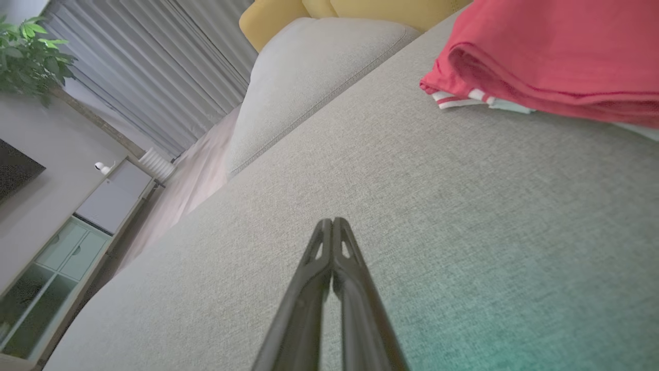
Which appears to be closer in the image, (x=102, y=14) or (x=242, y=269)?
(x=242, y=269)

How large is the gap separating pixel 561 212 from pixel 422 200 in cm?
6.6

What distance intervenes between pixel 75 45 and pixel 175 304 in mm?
4052

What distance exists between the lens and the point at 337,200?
0.650ft

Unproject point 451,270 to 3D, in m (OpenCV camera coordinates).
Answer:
(0.059, 0.032, 0.124)

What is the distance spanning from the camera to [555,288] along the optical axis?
0.099 metres

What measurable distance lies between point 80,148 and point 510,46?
3547mm

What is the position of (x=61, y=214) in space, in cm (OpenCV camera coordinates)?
(-225.8, 6.7, 203.5)

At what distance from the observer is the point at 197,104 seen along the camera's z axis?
10.635 feet

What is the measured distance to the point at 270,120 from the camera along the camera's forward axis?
1.905 feet

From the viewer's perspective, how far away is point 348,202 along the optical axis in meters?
0.191

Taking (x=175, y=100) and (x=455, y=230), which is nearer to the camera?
(x=455, y=230)

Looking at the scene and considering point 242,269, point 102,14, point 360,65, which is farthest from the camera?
point 102,14

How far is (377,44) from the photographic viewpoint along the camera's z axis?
50.8cm

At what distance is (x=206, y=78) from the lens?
308.0 centimetres

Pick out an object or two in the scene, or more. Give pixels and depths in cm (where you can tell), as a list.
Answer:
- pale cabinet [67,242]: 170.5 cm
- leafy plant [31,56]

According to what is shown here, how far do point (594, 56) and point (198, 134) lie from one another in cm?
398.7

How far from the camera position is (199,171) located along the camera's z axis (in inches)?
89.01
